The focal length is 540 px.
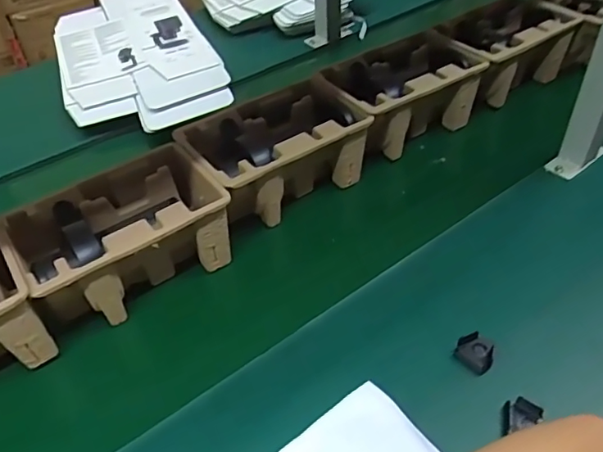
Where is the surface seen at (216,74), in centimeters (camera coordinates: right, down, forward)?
(-14.5, -26.0, 92.2)

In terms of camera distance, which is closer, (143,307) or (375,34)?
(143,307)

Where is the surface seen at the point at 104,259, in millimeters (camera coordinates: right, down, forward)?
(-200, 35, 547)

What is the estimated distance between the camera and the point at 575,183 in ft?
2.456

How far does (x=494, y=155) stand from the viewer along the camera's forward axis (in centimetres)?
83.3

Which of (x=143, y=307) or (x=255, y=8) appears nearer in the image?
(x=143, y=307)

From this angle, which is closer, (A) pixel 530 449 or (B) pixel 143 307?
(A) pixel 530 449

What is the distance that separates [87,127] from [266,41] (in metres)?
0.430

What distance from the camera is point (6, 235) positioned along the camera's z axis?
570mm

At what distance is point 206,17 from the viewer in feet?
3.878

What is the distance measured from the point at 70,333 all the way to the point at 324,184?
1.256ft

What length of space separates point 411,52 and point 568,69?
1.022 ft

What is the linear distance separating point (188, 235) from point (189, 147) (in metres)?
0.112

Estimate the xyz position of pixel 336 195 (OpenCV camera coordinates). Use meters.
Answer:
(0.051, -0.045, 0.783)

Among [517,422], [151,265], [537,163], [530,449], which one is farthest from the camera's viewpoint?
[537,163]

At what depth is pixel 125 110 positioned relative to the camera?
89.2 centimetres

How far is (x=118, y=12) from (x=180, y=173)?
641 mm

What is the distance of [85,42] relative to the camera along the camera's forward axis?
3.449 ft

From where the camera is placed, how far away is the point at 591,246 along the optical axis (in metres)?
0.726

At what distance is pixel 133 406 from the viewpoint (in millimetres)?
653

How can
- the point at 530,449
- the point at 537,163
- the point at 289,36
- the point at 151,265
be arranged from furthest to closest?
the point at 289,36 > the point at 537,163 > the point at 151,265 > the point at 530,449

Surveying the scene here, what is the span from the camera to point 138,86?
928 millimetres

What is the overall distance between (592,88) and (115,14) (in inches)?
36.36
